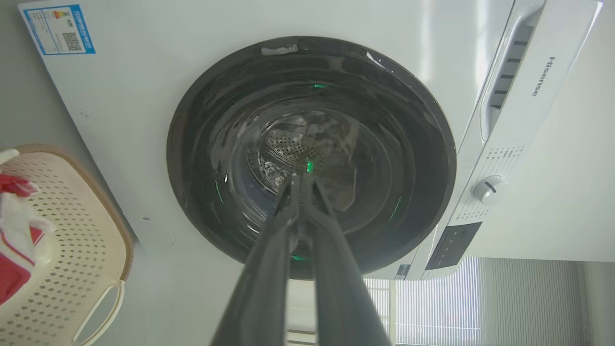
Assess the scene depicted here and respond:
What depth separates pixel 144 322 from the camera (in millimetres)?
645

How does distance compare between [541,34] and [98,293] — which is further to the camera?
[98,293]

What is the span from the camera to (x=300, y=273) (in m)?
0.50

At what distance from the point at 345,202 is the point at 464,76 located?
0.30 m

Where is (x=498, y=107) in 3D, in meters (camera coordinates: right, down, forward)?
(0.308, -0.095, 0.369)

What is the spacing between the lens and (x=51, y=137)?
40.6 centimetres

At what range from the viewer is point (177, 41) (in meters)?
0.34

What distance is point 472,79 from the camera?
344 millimetres

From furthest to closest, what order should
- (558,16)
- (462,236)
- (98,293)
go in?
(462,236) → (98,293) → (558,16)

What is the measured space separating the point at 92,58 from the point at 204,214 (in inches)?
12.81

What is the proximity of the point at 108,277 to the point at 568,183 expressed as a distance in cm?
110.6

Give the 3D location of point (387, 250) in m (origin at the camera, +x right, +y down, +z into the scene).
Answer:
(0.162, 0.169, 0.473)

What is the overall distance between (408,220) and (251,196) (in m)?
0.32

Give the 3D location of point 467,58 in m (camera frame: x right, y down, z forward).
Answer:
(0.229, -0.154, 0.327)

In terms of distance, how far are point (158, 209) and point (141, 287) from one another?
0.27 meters

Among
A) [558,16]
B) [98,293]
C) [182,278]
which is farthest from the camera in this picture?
[182,278]

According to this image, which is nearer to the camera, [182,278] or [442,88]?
[442,88]

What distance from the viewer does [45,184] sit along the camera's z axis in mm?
342

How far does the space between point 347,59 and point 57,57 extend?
19.06 inches

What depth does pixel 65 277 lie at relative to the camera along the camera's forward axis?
1.359ft

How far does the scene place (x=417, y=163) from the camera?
384 mm

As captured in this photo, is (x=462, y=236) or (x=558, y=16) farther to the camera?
(x=462, y=236)

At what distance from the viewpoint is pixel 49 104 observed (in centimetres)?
40.2
